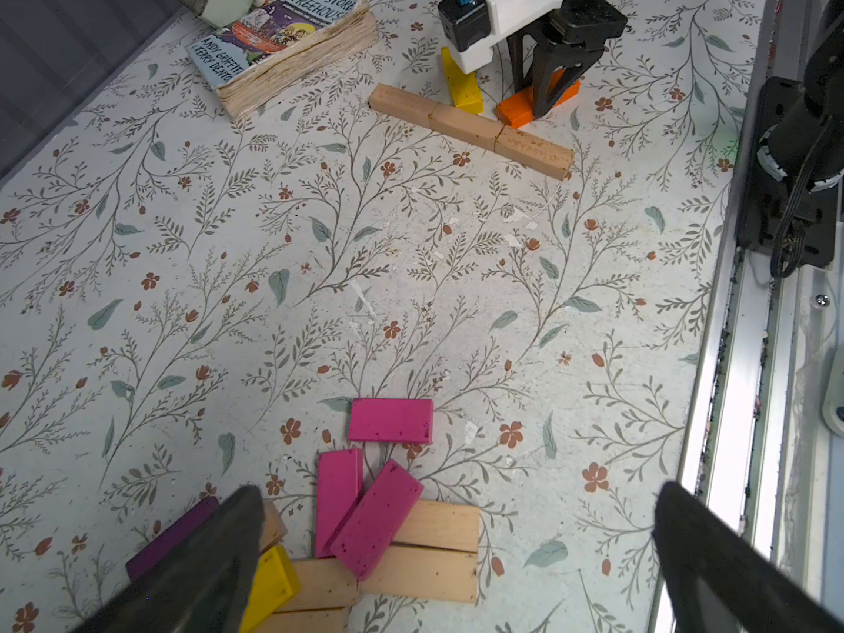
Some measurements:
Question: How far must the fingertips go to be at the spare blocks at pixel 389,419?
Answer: approx 20.4 cm

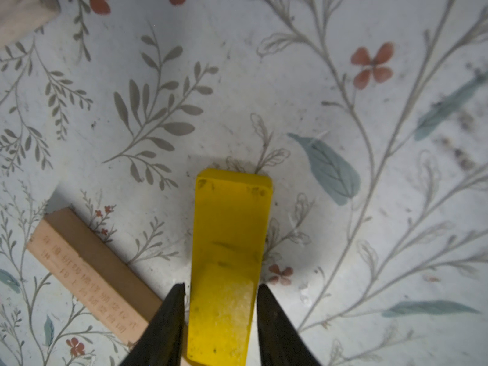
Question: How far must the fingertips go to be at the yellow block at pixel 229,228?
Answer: approx 3.5 cm

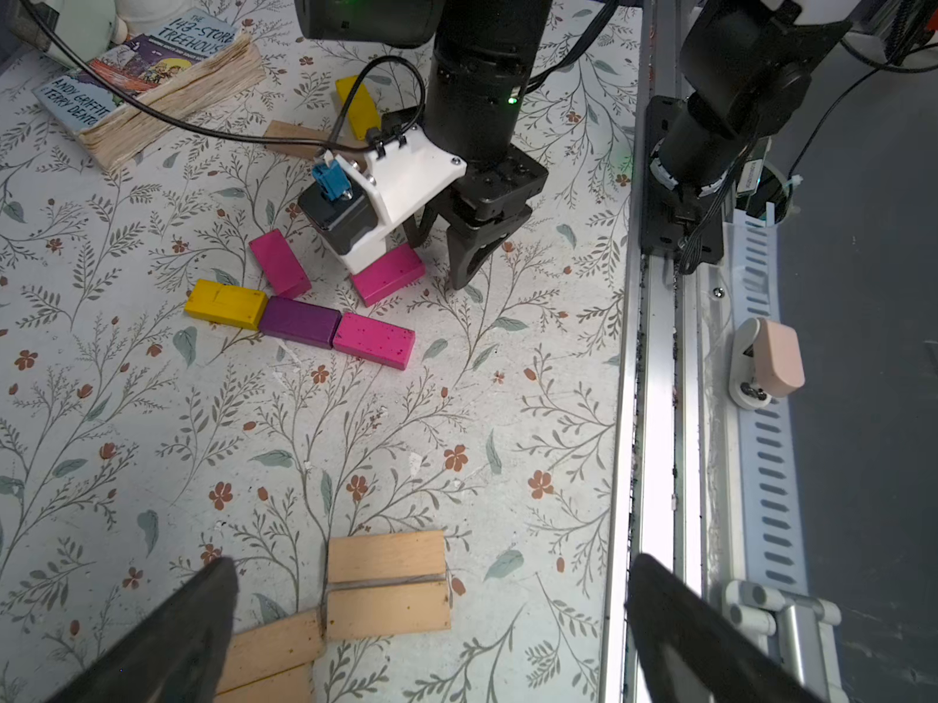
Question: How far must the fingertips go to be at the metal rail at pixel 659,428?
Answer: approx 27.2 cm

